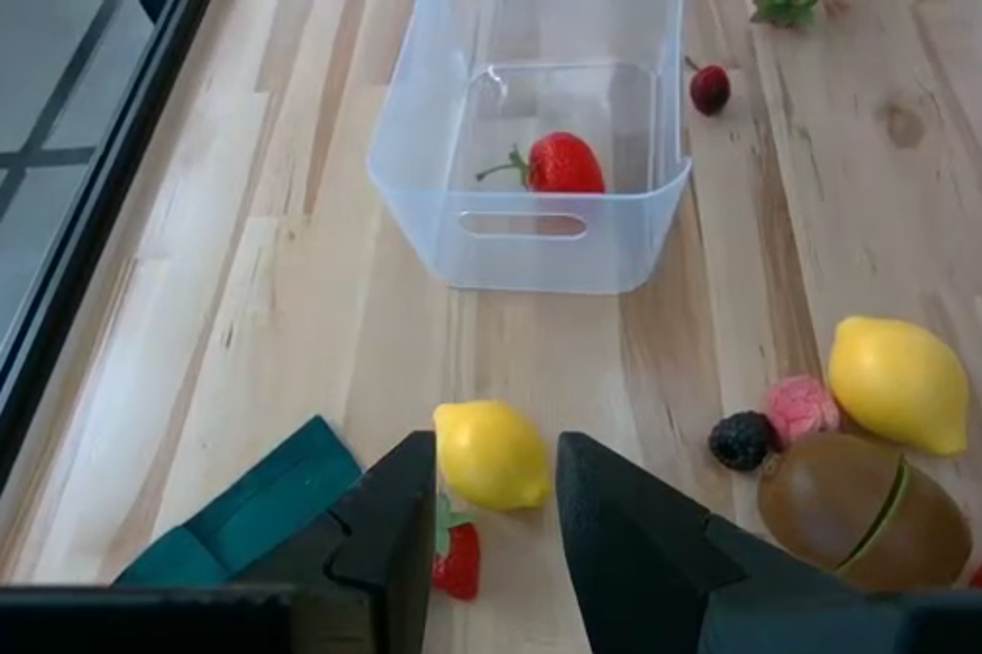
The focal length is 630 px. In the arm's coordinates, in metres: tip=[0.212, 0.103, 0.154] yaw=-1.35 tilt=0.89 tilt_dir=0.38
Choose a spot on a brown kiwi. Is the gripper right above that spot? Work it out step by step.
Brown kiwi: pixel (852, 509)
Going straight down, the gripper lands at: (561, 609)
Gap right in the picture ≈ 0.105 m
Gap up in the picture ≈ 0.024 m
Picture right, in the arm's axes = (cos(yaw), sin(yaw)) = (cos(-1.35), sin(-1.35)) = (0.219, -0.976)
Picture up, in the arm's axes = (-sin(yaw), cos(yaw)) = (0.976, 0.219)
Move = gap right × picture right + gap up × picture up = 0.105 × (0.219, -0.976) + 0.024 × (0.976, 0.219) = (0.046, -0.097) m
Goal = tip + move = (0.212, 0.103) + (0.046, -0.097) = (0.258, 0.006) m
Length of the move = √(0.046² + (-0.097)²) = 0.107 m
Lined up (within 0.02 m)? 0.107 ≥ 0.02, so no
